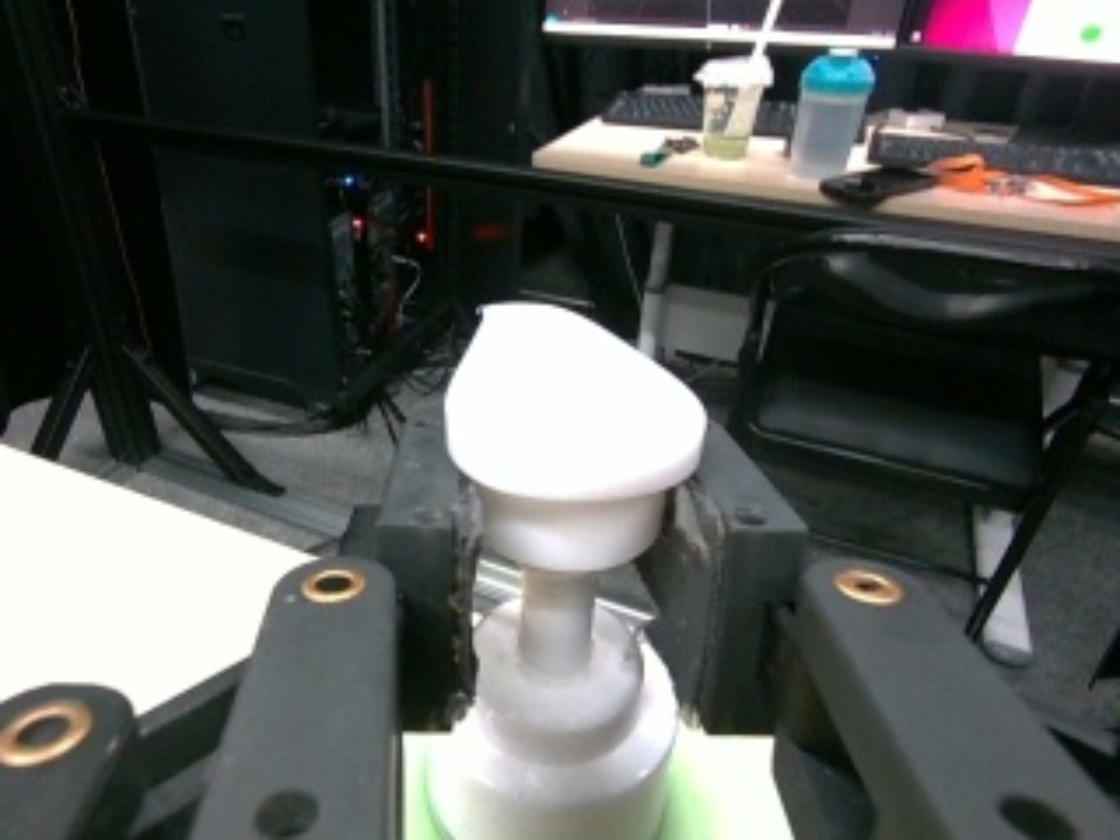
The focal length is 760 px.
true width of the bottle at column 838, row 78: 7.4 cm
range to the bottle at column 838, row 78: 95.7 cm
distance between the white pump at column 575, row 428 and the bottle at column 838, row 78: 106.6 cm
